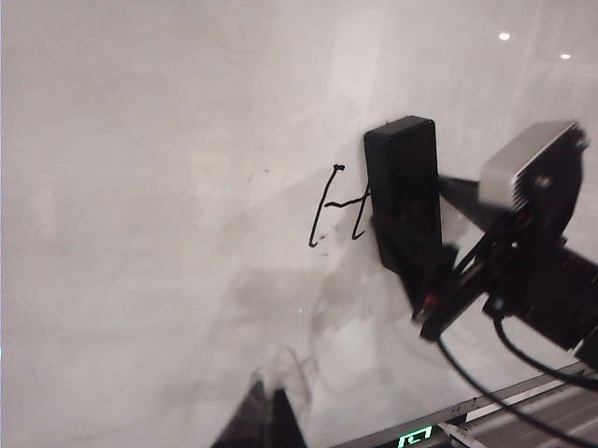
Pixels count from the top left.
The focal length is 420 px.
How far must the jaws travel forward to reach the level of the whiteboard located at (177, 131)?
around 19.3 centimeters
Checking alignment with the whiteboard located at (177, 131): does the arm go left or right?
left
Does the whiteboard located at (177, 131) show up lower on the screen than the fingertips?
no
